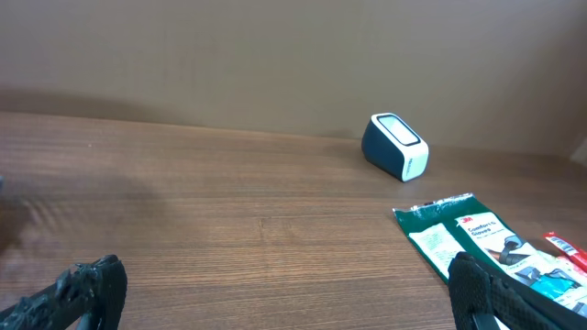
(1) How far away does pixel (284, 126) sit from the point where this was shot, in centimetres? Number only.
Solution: 64.0
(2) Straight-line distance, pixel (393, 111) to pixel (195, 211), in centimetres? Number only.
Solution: 49.4
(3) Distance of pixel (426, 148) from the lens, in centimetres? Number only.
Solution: 56.2
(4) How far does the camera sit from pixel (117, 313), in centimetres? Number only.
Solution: 8.9
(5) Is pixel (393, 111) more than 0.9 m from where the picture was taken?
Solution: No.
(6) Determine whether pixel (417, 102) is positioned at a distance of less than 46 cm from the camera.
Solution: No.
